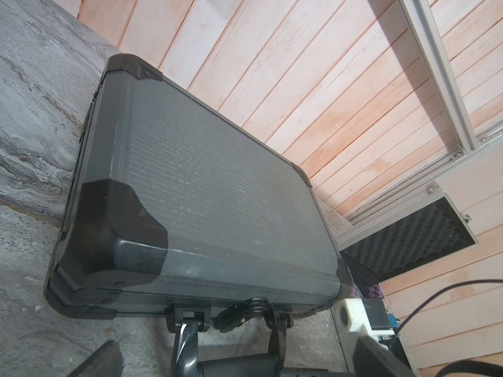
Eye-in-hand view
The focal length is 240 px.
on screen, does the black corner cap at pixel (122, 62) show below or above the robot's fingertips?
above
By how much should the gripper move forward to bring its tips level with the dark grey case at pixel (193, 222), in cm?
8.6 centimetres
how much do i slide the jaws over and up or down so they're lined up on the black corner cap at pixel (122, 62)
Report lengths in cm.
left by 10.2 centimetres; up by 10.4 centimetres
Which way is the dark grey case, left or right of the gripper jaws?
left
